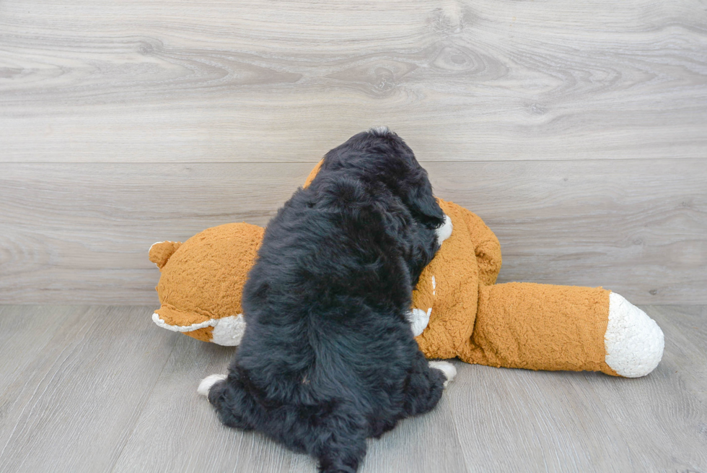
What's the end-to-end length of the stuffed animal?
(a) 110.2 cm
(b) 53.0 cm
(c) 25.5 cm
-> b
